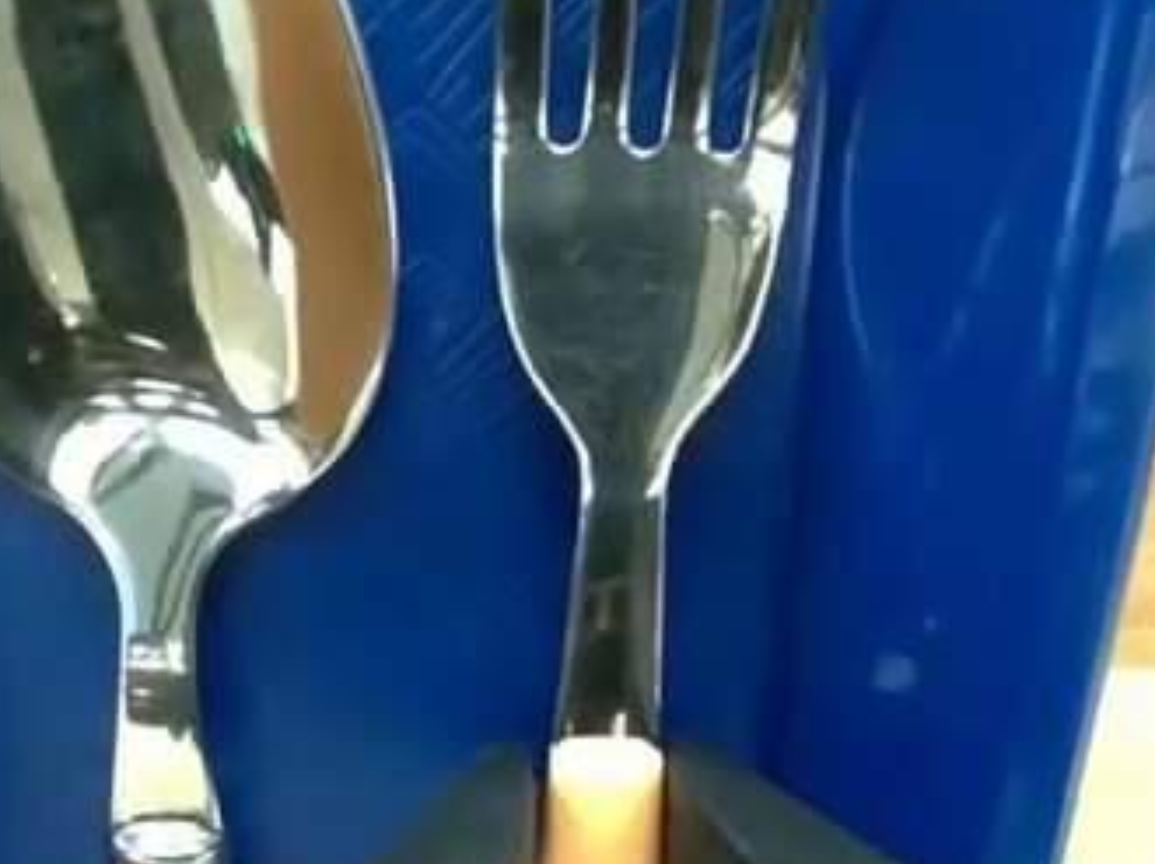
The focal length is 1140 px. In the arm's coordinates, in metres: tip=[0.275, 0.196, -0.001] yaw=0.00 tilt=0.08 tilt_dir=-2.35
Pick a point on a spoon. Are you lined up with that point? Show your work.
Spoon: at (99, 120)
Going straight down, the gripper lands at: (595, 784)
Error right in the image ≈ -0.041 m
Error up in the image ≈ 0.059 m
Image right, in the arm's axes = (cos(yaw), sin(yaw)) = (cos(0.00), sin(0.00)) = (1.000, 0.000)
Image up, in the arm's axes = (-sin(yaw), cos(yaw)) = (0.000, 1.000)
Move = error right * image right + error up * image up = -0.041 * (1.000, 0.000) + 0.059 * (0.000, 1.000) = (-0.041, 0.059) m
New position = tip + move = (0.275, 0.196) + (-0.041, 0.059) = (0.234, 0.255) m
Length of the move = sqrt((-0.041)^2 + 0.059^2) = 0.072 m
Lined up (within 0.02 m)? 0.072 >= 0.02, so no
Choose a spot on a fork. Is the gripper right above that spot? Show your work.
Fork: at (635, 222)
Going straight down, the gripper lands at: (595, 784)
Error right in the image ≈ 0.002 m
Error up in the image ≈ 0.052 m
Image right, in the arm's axes = (cos(yaw), sin(yaw)) = (cos(0.00), sin(0.00)) = (1.000, 0.000)
Image up, in the arm's axes = (-sin(yaw), cos(yaw)) = (0.000, 1.000)
Move = error right * image right + error up * image up = 0.002 * (1.000, 0.000) + 0.052 * (0.000, 1.000) = (0.002, 0.052) m
New position = tip + move = (0.275, 0.196) + (0.002, 0.052) = (0.277, 0.248) m
Length of the move = sqrt(0.002^2 + 0.052^2) = 0.052 m
Lined up (within 0.02 m)? 0.052 >= 0.02, so no
